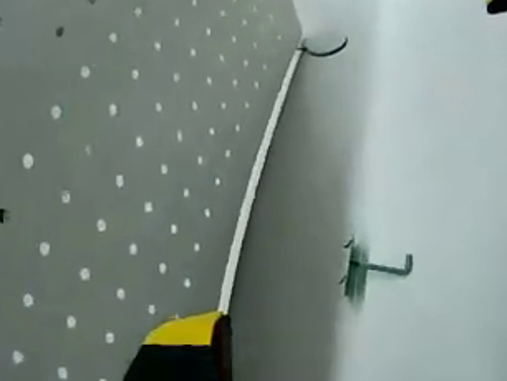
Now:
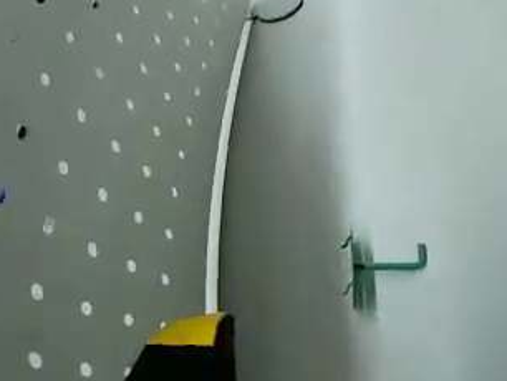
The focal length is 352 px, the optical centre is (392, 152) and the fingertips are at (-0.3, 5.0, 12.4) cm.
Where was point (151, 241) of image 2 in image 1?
[164, 235]
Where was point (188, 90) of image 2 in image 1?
[216, 103]
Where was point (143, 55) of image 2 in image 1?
[178, 65]
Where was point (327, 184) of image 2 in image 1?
[341, 198]
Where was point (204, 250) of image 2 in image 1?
[225, 260]
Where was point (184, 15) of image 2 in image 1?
[223, 34]
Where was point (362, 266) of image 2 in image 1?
[358, 263]
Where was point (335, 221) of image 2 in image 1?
[342, 226]
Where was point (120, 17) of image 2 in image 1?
[161, 26]
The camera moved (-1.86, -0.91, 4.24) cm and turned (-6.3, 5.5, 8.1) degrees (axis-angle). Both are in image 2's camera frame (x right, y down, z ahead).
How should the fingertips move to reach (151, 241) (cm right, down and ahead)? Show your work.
Match in image 1: (164, 235)
Lens distortion: too large to triangulate
Depth ≈ 14.5 cm
Right of the camera ≈ -12.3 cm
Down from the camera ≈ 4.5 cm
From the fingertips = (right, down, depth) − fingertips = (-12.3, 4.5, 14.5) − (-0.3, 5.0, 12.4) = (-12.0, -0.5, 2.1) cm
Between the fingers? no
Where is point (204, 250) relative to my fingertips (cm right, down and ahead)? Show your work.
Match in image 1: (225, 260)
Lens distortion: too large to triangulate
Depth ≈ 19.3 cm
Right of the camera ≈ -11.8 cm
Down from the camera ≈ 6.2 cm
From the fingertips = (right, down, depth) − fingertips = (-11.8, 6.2, 19.3) − (-0.3, 5.0, 12.4) = (-11.5, 1.2, 6.9) cm
Between the fingers? no
